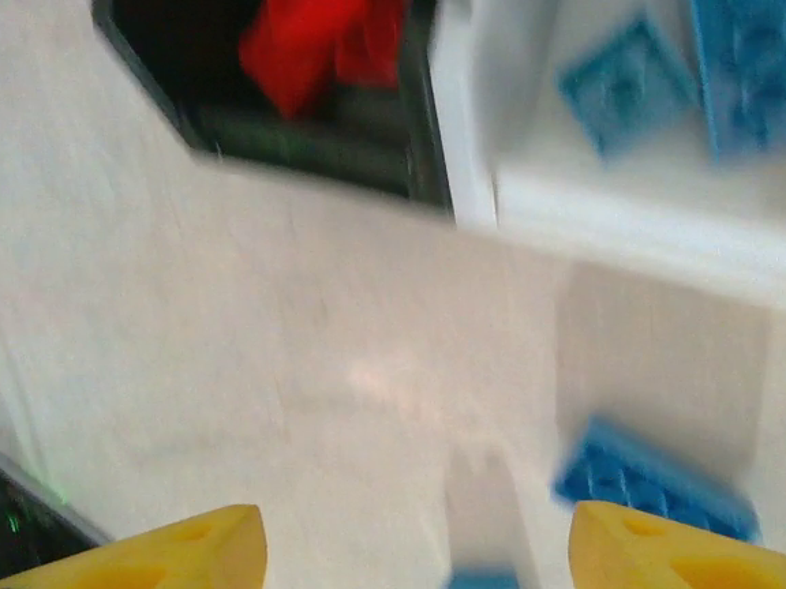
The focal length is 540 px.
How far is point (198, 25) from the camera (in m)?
0.201
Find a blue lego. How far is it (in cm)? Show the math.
Pixel: (633, 85)
Edges: (599, 49), (656, 129)
Apparent span = √((656 - 599)² + (129 - 49)²) = 98 px
Real span ≈ 3.1 cm
Distance = focal length · real span / apparent span = 540 · 3.1 / 98 = 17.1 cm
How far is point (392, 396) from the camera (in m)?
0.249
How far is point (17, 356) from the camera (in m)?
0.360
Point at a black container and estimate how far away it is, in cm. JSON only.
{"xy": [369, 137], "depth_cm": 18.3}
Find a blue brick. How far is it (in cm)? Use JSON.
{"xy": [614, 466], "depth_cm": 19.4}
